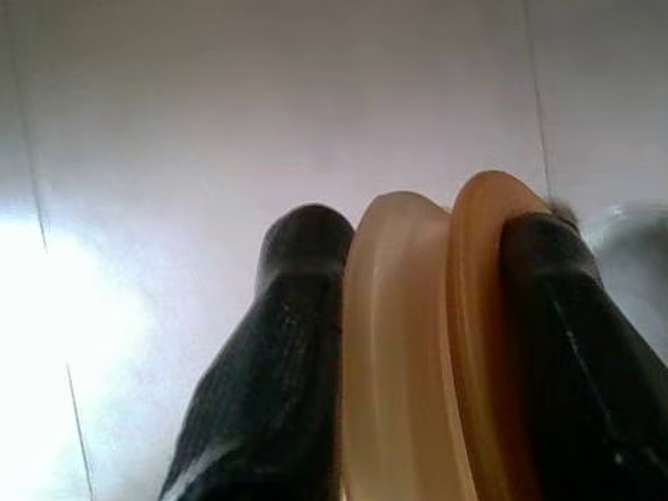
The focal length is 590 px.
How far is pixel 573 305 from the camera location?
0.227 feet

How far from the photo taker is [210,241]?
0.67m

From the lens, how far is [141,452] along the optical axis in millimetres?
751

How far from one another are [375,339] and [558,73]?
55.9 centimetres

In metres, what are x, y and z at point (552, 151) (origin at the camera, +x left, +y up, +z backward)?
(-0.222, 0.100, -0.568)

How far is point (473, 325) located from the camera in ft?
0.25

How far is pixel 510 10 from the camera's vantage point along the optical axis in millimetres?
558

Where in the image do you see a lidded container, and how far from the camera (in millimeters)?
(438, 350), 78 millimeters

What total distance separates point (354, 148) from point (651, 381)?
55.9cm

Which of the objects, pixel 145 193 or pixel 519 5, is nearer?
pixel 519 5

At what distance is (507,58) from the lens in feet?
1.85

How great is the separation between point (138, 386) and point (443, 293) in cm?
71.4

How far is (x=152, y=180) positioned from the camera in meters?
0.68

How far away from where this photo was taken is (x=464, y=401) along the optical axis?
0.07m

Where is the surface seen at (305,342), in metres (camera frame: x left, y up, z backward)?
(0.003, -0.010, -0.067)

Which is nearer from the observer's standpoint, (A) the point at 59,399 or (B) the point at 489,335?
(B) the point at 489,335

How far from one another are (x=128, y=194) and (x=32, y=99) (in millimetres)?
163

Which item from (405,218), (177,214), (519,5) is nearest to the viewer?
(405,218)
